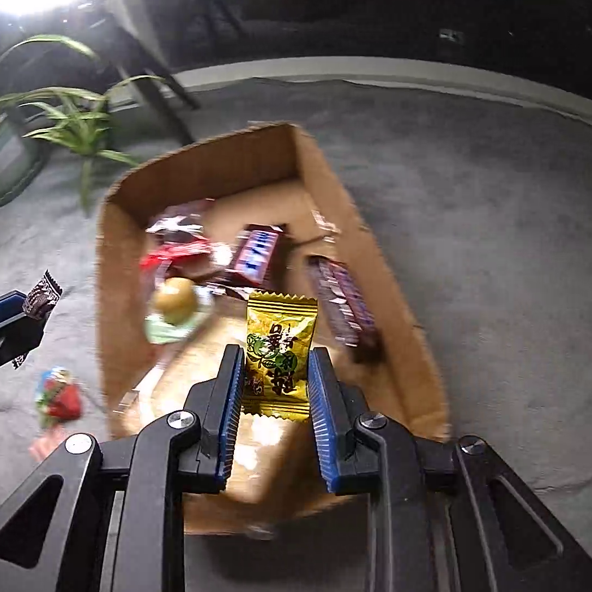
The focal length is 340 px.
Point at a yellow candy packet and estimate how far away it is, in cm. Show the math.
Location: (281, 351)
Edges: (270, 416), (284, 294)
Size in pixels = √((284 - 270)² + (416 - 294)²) = 123 px
True size ≈ 4.7 cm
Distance from the camera = focal length × true size / size in pixels = 340 × 4.7 / 123 = 13.0 cm
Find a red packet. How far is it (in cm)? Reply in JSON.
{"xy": [172, 253], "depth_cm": 23.4}
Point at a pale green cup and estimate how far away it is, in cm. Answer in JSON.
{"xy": [175, 302], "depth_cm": 19.7}
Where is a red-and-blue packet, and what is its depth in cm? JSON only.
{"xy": [58, 394], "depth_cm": 22.2}
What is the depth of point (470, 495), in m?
0.05
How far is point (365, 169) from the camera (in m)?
0.30
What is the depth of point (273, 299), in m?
0.13
